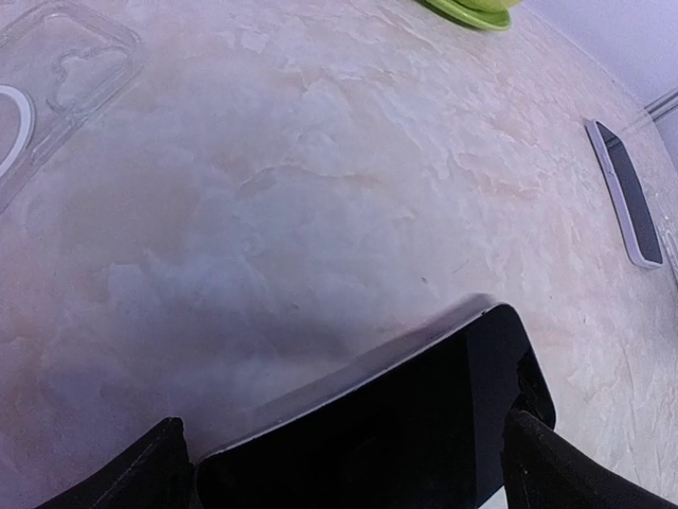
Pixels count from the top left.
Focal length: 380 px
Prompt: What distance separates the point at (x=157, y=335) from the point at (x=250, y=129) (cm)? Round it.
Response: 9 cm

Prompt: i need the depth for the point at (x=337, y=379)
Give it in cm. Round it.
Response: 12 cm

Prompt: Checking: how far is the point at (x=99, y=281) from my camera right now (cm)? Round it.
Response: 10 cm

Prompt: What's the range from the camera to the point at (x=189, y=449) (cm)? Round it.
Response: 10 cm

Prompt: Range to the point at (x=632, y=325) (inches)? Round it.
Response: 9 in

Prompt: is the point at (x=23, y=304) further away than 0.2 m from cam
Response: no

